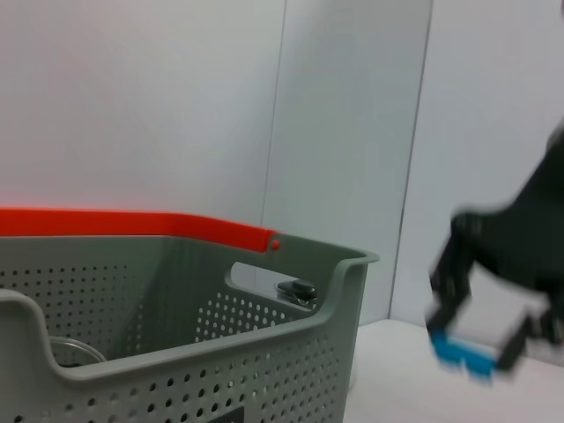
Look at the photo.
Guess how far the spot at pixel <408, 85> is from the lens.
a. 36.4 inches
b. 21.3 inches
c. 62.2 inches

a. 36.4 inches

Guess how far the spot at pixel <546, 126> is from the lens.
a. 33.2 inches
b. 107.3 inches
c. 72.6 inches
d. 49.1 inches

a. 33.2 inches

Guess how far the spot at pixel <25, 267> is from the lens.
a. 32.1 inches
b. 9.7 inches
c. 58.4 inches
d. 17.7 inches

d. 17.7 inches

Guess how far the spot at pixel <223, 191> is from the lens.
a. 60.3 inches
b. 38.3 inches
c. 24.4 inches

c. 24.4 inches

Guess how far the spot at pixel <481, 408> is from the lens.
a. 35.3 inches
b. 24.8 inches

b. 24.8 inches

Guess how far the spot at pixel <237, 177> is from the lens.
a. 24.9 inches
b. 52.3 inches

a. 24.9 inches

